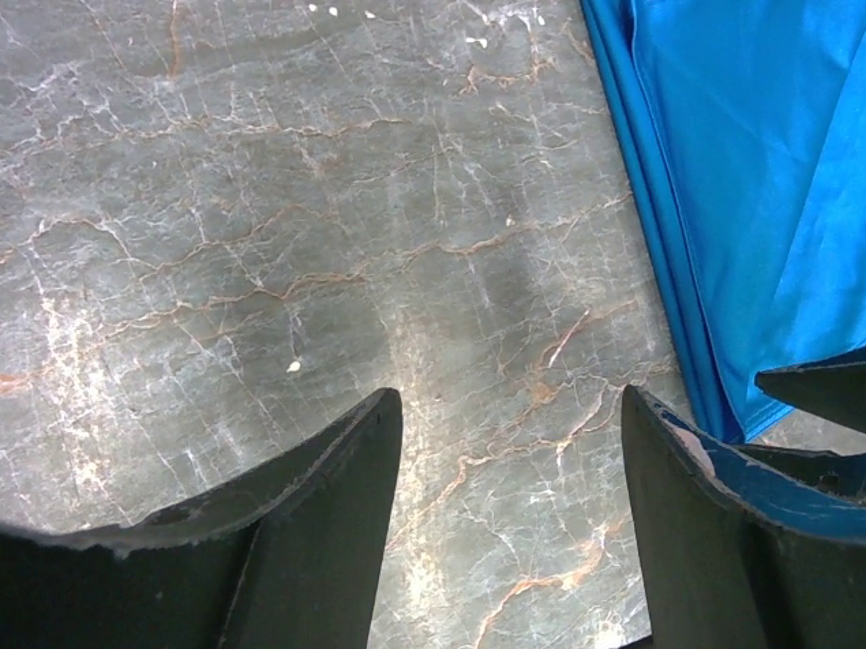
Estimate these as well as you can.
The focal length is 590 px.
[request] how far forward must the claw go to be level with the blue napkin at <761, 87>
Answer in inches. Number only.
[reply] 8.6
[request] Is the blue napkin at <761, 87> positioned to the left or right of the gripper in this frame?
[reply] right
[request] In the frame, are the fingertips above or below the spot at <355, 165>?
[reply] below
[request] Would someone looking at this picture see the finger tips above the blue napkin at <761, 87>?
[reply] no
